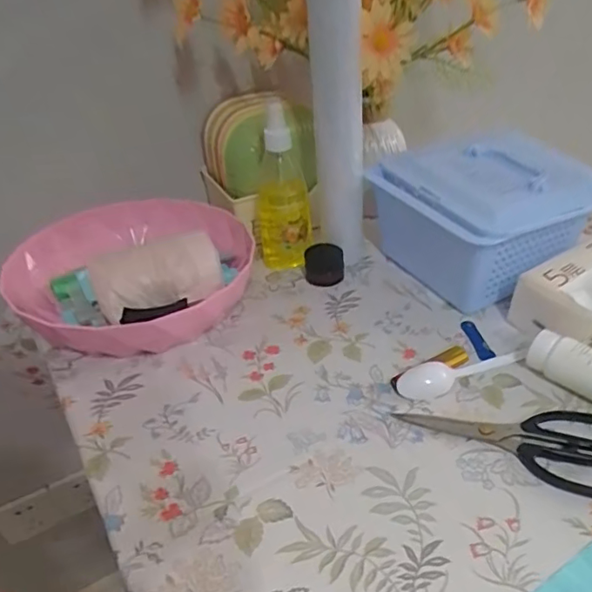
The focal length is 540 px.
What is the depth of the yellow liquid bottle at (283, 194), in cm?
60.3
